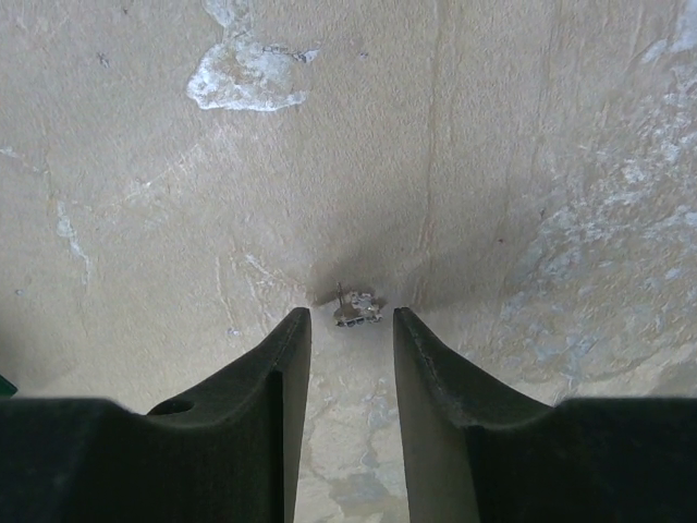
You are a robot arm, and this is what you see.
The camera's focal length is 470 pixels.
- 3D dist the surface at (415, 119) to the surface at (498, 35): 2.9 cm
- depth at the surface at (448, 230): 14.2 cm
- depth of the surface at (557, 360): 15.7 cm
- dist the surface at (557, 360) to the surface at (368, 276): 7.0 cm
- the surface at (415, 119) camera range: 12.9 cm
- more distant: the surface at (255, 429) or the surface at (104, 78): the surface at (104, 78)
- 3D distance between the surface at (104, 78) and the surface at (448, 230): 10.8 cm
